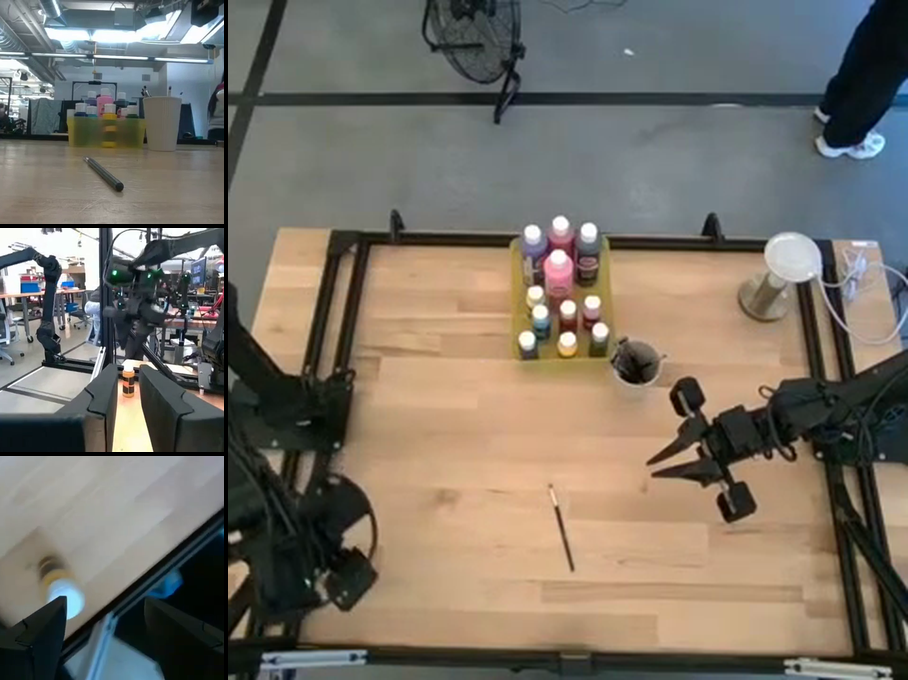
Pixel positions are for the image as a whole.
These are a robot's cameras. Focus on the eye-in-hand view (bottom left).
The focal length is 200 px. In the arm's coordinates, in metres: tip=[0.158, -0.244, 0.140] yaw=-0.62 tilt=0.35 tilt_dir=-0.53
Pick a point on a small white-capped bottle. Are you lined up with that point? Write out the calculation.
Small white-capped bottle: pixel (60, 588)
Where the gripper would land: (53, 549)
Error right in the image: about -0.012 m (measured parallel to the ground, though from here the point appears right of the landing spot)
Error up in the image: about -0.010 m
Image right, in the arm's axes = (cos(yaw), sin(yaw)) = (cos(-0.62), sin(-0.62)) = (0.814, -0.581)
Image up, in the arm's axes = (-sin(yaw), cos(yaw)) = (0.581, 0.814)
Move = error right * image right + error up * image up = -0.012 * (0.814, -0.581) + (-0.010) * (0.581, 0.814) = (-0.016, -0.001) m
New position = tip + move = (0.158, -0.244) + (-0.016, -0.001) = (0.142, -0.245) m
Length of the move = sqrt((-0.016)^2 + (-0.001)^2) = 0.016 m
Lined up (within 0.02 m)? 0.016 < 0.02, so yes
